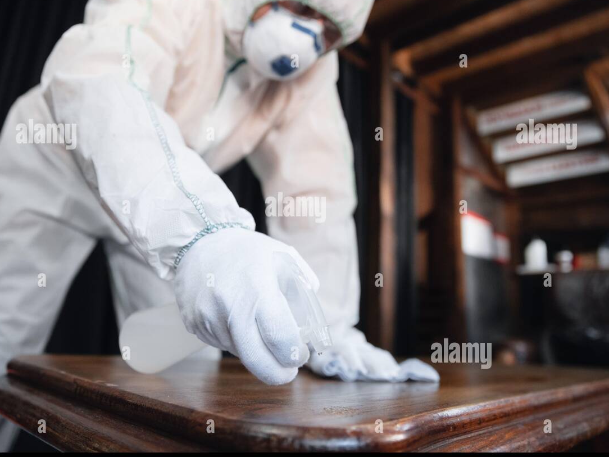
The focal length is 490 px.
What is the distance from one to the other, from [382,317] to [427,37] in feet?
5.91

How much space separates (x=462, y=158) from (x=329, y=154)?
11.9 feet

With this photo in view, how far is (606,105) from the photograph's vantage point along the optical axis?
398cm

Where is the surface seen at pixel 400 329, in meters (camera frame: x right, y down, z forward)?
(0.68, 0.72, 3.48)

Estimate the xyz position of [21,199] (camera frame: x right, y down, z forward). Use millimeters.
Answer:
(-559, -58, 953)

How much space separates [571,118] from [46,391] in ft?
15.3

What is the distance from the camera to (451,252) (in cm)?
398

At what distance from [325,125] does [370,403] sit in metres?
0.79

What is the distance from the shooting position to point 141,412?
401 millimetres

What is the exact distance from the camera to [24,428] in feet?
1.65

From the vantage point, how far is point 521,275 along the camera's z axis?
3.11 m

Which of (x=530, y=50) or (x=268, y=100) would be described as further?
(x=530, y=50)

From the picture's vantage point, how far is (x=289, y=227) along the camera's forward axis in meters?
1.10

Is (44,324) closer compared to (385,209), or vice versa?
(44,324)

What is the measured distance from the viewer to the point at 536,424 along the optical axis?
1.78 feet

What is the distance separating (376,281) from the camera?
2939mm

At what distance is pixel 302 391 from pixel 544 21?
3158 millimetres

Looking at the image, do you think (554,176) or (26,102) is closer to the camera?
(26,102)

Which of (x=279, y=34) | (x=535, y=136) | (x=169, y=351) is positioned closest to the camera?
(x=169, y=351)

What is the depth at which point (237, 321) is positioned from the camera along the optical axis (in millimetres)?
438

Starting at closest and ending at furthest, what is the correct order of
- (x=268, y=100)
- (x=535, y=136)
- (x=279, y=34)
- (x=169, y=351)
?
(x=169, y=351), (x=279, y=34), (x=268, y=100), (x=535, y=136)

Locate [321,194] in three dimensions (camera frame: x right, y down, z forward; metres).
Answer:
(0.04, -0.08, 1.12)

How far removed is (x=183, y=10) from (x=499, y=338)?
402cm
